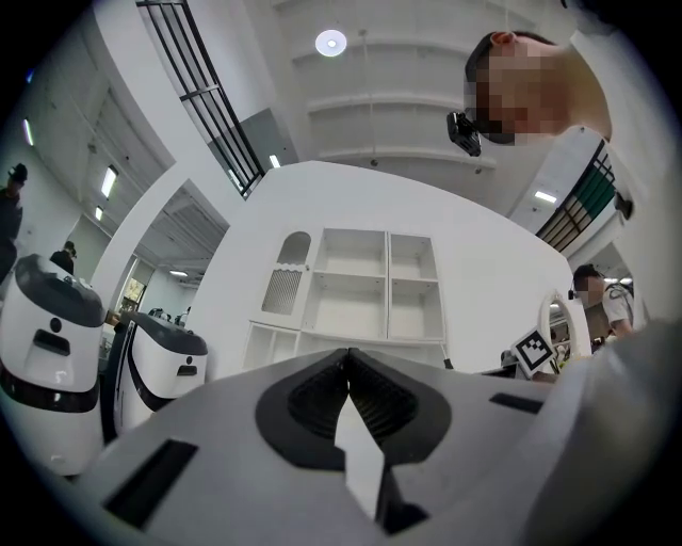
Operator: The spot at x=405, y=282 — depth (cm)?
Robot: 85.3
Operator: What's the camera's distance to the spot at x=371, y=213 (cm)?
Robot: 143.6
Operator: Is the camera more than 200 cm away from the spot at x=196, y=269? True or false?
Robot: true
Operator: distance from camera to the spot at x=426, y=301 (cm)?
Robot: 92.7
